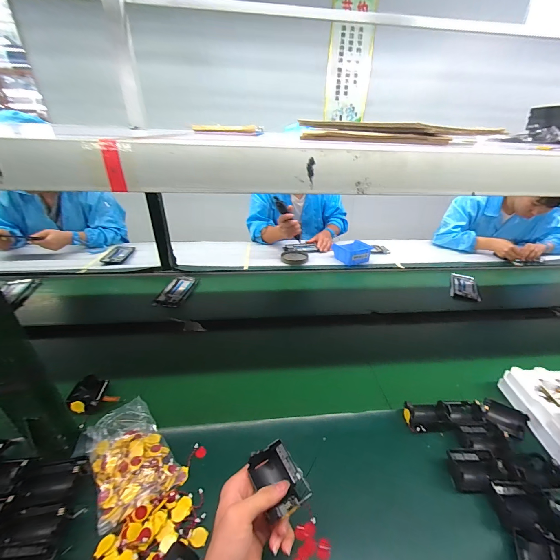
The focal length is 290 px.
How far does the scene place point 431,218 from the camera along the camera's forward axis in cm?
226.0

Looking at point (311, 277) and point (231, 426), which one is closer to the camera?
point (231, 426)

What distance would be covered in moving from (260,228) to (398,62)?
6.097ft

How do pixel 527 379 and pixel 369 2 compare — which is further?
pixel 369 2

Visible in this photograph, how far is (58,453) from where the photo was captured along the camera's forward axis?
47.1 cm

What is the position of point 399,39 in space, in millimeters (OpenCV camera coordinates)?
(849, -1683, 2033)

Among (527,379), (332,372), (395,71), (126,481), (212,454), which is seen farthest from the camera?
(395,71)

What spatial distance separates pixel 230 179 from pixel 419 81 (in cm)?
265.7

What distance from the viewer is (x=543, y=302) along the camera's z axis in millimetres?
1275

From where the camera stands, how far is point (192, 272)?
1078mm

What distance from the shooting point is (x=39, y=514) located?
38.3 cm

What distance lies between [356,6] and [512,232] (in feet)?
5.43

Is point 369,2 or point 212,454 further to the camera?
point 369,2

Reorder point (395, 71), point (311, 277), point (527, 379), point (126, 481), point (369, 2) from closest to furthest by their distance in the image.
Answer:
point (126, 481), point (527, 379), point (311, 277), point (369, 2), point (395, 71)

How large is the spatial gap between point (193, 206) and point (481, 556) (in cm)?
117.3

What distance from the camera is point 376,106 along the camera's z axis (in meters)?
2.33

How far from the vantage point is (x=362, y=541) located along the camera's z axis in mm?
367

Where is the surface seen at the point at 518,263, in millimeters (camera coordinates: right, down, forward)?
(1041, -70, 1187)

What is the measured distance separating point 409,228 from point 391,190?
2.25 meters

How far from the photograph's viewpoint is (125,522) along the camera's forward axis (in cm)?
38.4

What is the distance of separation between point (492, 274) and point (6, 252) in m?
1.99

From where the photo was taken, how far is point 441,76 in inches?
87.10

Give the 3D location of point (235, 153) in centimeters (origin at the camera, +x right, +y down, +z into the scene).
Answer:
(-4.6, -13.6, 31.9)
